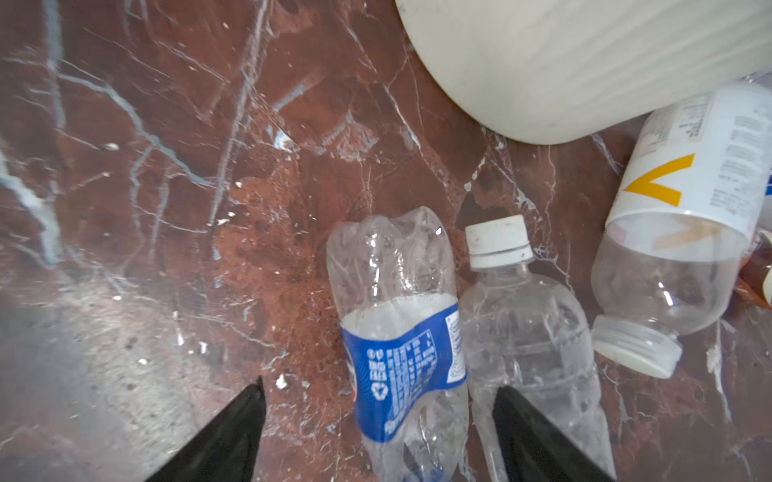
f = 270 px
Splitting the photo down the middle, which half would be wrong to throw away if the white-labelled bottle near (676, 233) is needed, right or left?

right

Sweeping upward from the bottom border of the picture, would the blue-labelled bottle near (401, 333) be reached before the white-labelled bottle near (676, 233)?

yes

Which way, left or right, should you tell someone standing behind the camera and facing the same way to turn so the white-labelled bottle near (676, 233) is straight ahead?

right

